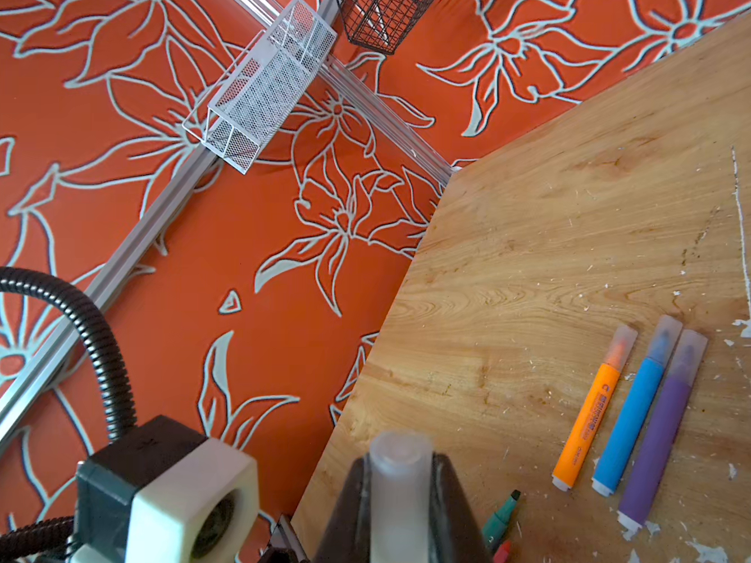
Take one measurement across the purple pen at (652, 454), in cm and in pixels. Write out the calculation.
Physical size ≈ 13.3 cm
Endpoints: (627, 527), (696, 332)
Size in pixels = √((696 − 627)² + (527 − 332)²) = 207 px
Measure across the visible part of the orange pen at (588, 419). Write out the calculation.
Physical size ≈ 13.3 cm
Endpoints: (558, 488), (630, 327)
Size in pixels = √((630 − 558)² + (488 − 327)²) = 176 px
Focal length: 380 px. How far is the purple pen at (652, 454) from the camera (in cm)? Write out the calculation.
Distance = focal length × physical size / size in pixels = 380 × 13.3 / 207 = 24.4 cm
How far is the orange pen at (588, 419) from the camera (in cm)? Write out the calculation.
Distance = focal length × physical size / size in pixels = 380 × 13.3 / 176 = 28.7 cm
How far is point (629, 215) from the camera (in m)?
0.390
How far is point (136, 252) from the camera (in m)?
0.581
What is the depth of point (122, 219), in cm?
59.6
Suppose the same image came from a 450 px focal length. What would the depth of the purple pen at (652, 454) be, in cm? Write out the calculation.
Distance = focal length × physical size / size in pixels = 450 × 13.3 / 207 = 28.9 cm
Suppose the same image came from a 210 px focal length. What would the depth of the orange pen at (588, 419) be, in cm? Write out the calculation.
Distance = focal length × physical size / size in pixels = 210 × 13.3 / 176 = 15.9 cm
